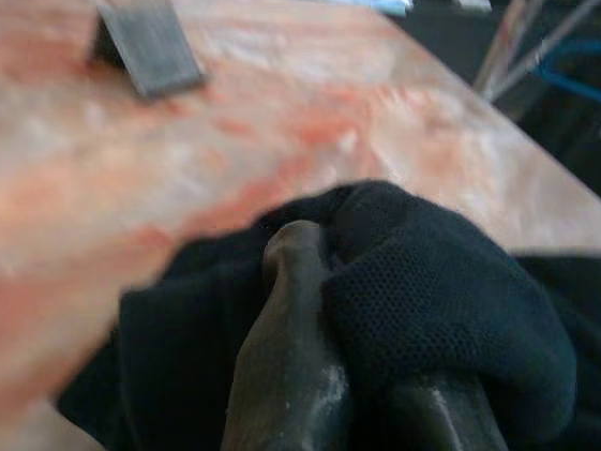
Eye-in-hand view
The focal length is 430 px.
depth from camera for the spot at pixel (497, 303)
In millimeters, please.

61mm.

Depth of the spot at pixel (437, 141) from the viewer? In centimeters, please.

30.9cm.

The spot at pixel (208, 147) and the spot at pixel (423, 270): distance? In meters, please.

0.212m.

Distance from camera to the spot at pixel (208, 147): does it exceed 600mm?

No.

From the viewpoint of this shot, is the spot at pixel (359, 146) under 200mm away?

No.

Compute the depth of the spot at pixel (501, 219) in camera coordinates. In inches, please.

9.6in.

